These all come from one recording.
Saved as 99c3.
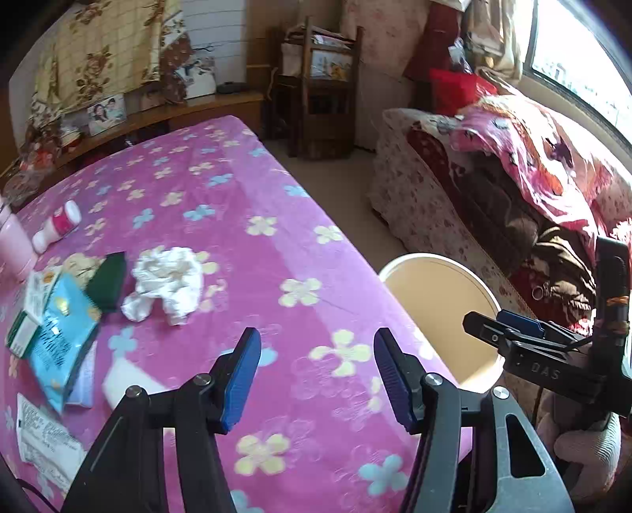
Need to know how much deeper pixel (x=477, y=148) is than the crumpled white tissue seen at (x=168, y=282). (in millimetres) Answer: Approx. 247 millimeters
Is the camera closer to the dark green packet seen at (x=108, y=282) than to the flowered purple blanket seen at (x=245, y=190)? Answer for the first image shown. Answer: Yes
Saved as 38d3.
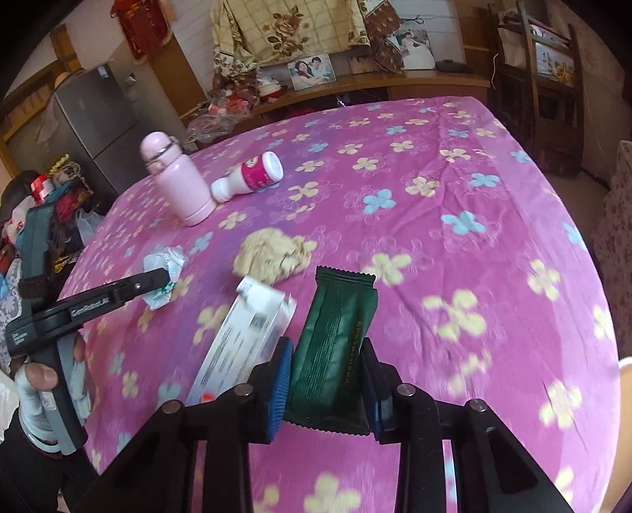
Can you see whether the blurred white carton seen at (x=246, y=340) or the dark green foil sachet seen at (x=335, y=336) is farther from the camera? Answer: The blurred white carton
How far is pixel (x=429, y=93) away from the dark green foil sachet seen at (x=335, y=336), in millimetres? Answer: Approx. 1327 millimeters
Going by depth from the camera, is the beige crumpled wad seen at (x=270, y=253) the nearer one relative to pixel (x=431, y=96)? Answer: Yes
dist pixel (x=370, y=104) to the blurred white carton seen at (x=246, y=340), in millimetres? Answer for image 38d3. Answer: Approx. 609 millimeters
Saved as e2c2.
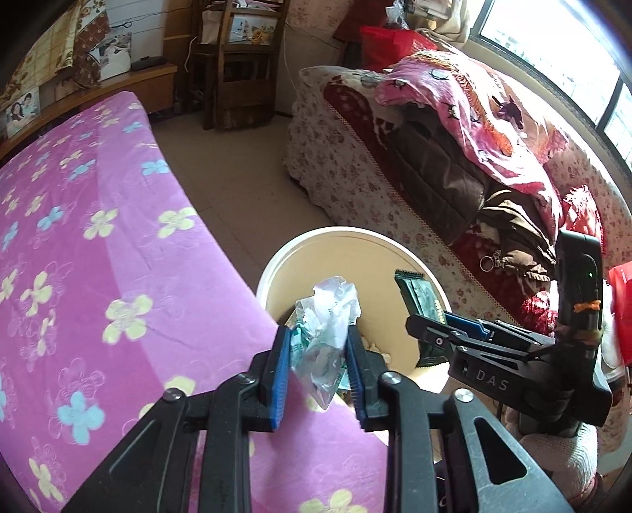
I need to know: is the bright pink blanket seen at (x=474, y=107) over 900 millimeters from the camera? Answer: No
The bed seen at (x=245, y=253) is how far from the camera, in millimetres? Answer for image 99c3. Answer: Approx. 259 millimeters
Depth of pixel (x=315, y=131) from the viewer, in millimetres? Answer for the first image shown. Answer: Approx. 1217 millimeters
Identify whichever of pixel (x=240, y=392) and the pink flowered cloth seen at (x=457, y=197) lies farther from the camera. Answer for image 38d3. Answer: The pink flowered cloth seen at (x=457, y=197)
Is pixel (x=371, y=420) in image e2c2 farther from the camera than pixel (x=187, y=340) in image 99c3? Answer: No
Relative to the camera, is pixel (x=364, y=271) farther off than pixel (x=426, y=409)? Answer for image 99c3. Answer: Yes
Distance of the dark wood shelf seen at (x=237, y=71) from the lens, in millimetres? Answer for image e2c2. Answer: Approx. 971 millimeters
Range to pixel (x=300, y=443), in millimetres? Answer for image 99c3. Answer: Approx. 146 millimeters
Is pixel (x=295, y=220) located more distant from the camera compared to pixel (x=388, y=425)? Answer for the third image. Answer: Yes
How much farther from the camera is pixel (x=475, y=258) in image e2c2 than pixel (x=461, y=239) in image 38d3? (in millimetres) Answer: 254 millimeters
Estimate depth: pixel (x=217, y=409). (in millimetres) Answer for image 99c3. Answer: Approx. 65 millimeters
